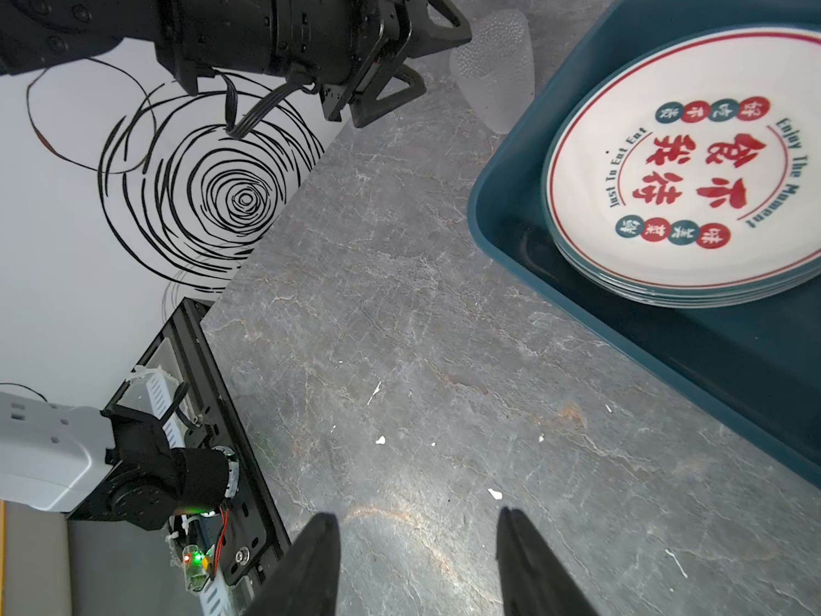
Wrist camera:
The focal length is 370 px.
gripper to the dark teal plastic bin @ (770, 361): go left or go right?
That's right.
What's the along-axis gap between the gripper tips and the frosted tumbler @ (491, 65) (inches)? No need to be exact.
13 in from the fingertips.
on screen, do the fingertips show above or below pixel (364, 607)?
The fingertips appear above pixel (364, 607) in the image.
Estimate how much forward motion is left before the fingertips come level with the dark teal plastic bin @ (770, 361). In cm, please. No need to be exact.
Roughly 13 cm.
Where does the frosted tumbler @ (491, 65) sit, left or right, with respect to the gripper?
Right, as far as I can tell.
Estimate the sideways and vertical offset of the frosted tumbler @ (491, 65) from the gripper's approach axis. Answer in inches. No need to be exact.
Move 3 in right and 5 in up.
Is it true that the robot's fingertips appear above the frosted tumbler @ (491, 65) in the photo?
No.
